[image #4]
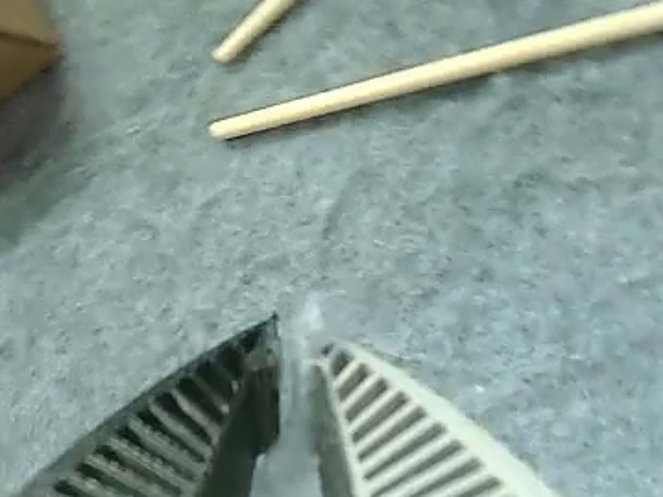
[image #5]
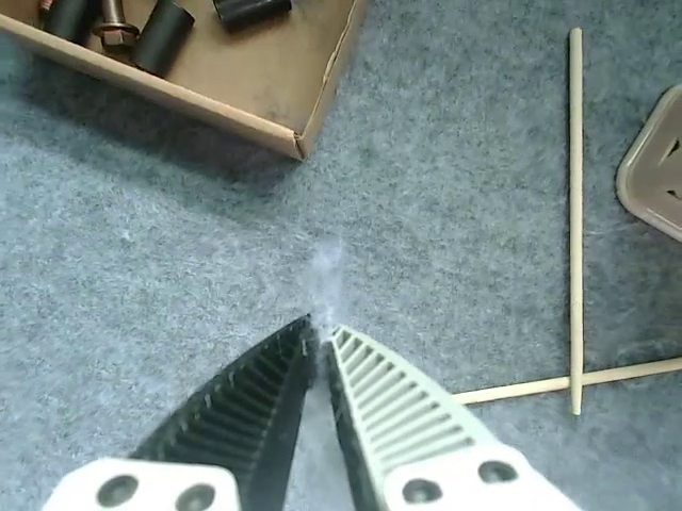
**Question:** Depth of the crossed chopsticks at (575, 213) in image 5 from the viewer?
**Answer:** Roughly 24.1 centimeters

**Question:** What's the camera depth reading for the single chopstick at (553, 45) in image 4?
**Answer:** Roughly 20.5 centimeters

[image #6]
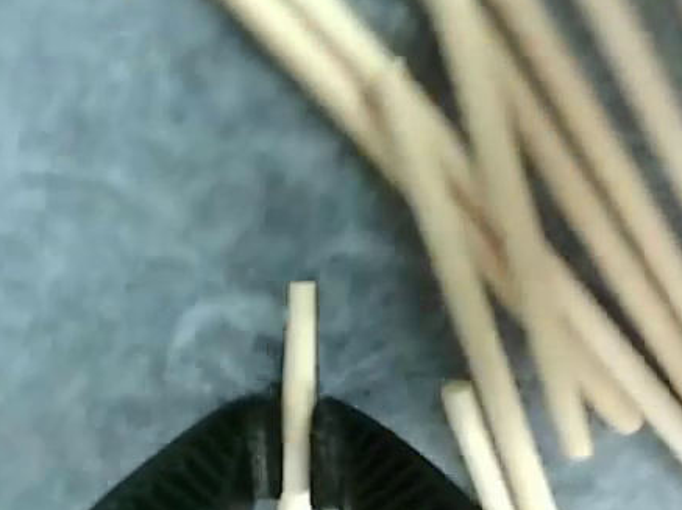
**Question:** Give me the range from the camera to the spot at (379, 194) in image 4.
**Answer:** Roughly 22.7 centimeters

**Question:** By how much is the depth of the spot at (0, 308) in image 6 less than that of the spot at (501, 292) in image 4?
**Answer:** 10.5 centimeters

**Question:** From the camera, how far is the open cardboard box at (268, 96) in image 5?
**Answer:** Roughly 24.3 centimeters

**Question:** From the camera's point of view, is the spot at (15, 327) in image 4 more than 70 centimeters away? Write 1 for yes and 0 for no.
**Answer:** 0

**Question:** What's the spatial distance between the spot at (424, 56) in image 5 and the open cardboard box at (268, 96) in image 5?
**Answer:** Roughly 8.2 centimeters

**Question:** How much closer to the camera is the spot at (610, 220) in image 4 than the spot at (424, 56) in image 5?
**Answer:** 3.9 centimeters

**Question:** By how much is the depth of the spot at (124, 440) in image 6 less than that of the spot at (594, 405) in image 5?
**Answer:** 13.2 centimeters

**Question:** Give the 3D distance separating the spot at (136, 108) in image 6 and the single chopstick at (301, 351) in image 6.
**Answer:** Roughly 4.5 centimeters

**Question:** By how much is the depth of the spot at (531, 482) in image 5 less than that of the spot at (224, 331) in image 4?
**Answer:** 17.6 centimeters

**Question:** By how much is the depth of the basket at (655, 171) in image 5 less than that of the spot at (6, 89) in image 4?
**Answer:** 4.3 centimeters

